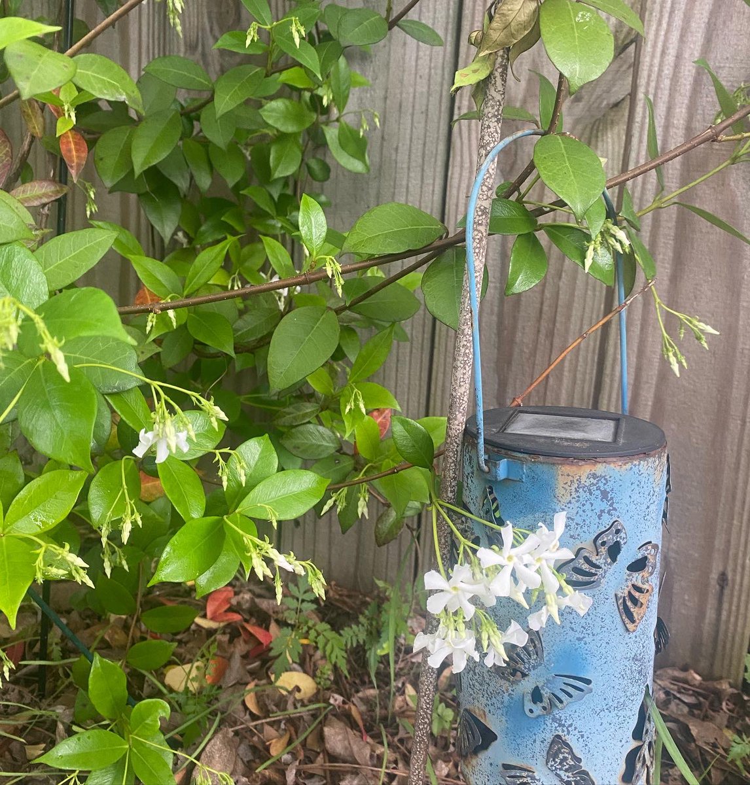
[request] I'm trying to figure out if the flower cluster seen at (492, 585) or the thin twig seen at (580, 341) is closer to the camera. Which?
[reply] the flower cluster
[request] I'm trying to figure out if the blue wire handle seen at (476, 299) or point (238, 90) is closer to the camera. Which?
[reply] the blue wire handle seen at (476, 299)
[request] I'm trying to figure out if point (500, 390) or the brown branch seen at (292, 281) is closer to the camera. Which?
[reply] the brown branch seen at (292, 281)
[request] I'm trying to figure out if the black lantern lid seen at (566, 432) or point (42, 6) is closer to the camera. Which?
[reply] the black lantern lid seen at (566, 432)
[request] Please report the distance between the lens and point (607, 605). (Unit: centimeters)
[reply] approximately 64.5cm
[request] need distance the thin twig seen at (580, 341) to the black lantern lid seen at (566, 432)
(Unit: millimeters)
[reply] approximately 92mm
